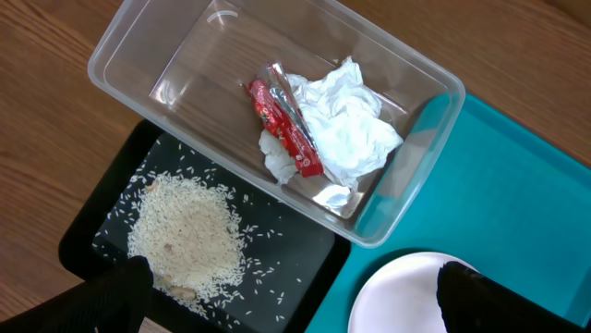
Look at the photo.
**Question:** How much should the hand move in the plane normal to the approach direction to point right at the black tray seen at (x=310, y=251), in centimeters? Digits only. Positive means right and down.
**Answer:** 1.7, 17.8

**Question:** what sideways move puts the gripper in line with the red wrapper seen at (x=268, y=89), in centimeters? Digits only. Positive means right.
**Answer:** -3.1

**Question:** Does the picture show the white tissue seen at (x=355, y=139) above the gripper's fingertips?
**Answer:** yes

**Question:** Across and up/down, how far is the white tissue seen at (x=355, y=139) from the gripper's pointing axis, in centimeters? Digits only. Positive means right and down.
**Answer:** 6.8, 5.2

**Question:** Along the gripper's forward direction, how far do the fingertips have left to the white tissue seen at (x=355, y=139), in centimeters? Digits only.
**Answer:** 25.6

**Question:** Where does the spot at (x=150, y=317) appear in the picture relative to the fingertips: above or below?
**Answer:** below

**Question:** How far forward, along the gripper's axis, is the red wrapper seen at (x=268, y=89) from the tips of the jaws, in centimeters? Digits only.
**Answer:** 25.6

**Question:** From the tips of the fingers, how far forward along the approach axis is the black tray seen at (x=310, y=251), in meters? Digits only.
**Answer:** 0.210

